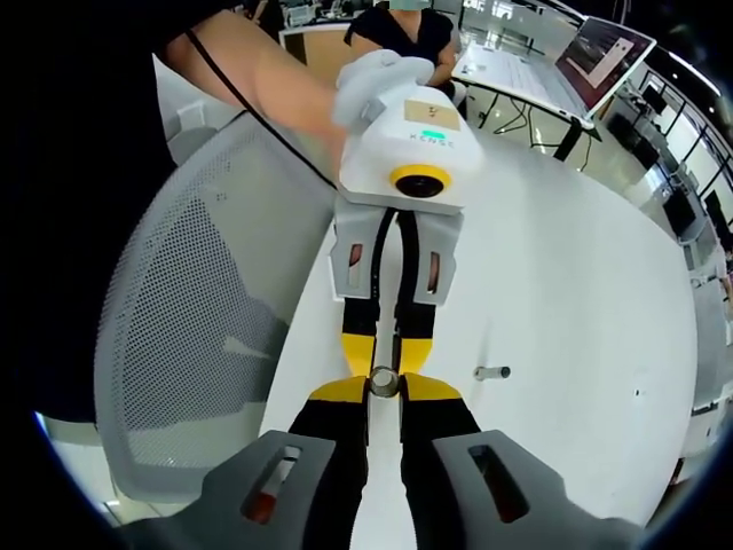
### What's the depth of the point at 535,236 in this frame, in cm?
Close to 30.8 cm.

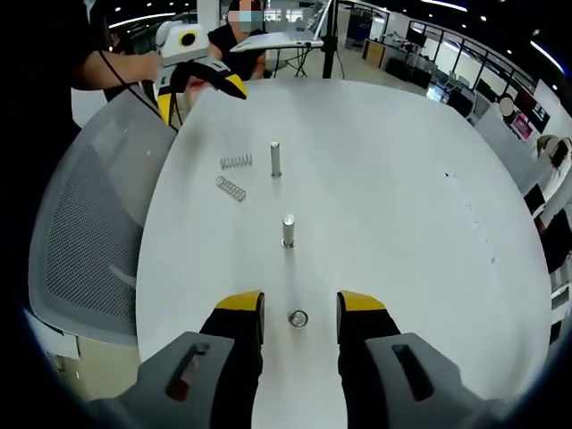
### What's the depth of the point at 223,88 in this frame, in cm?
Close to 22.0 cm.

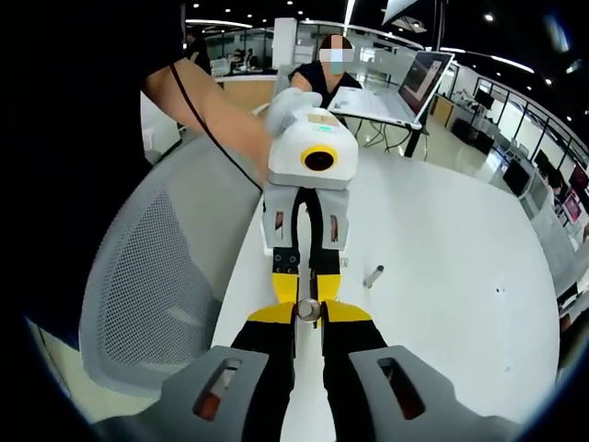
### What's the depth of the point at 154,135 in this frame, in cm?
Close to 131.8 cm.

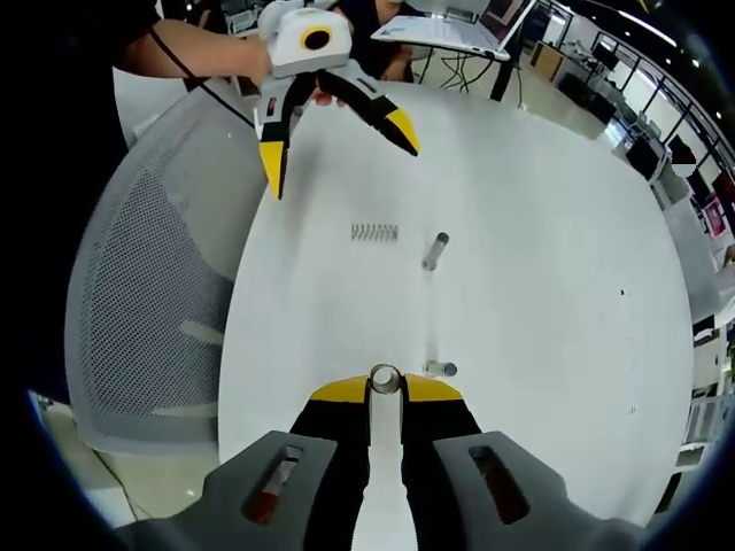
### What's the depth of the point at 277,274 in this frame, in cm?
Close to 24.8 cm.

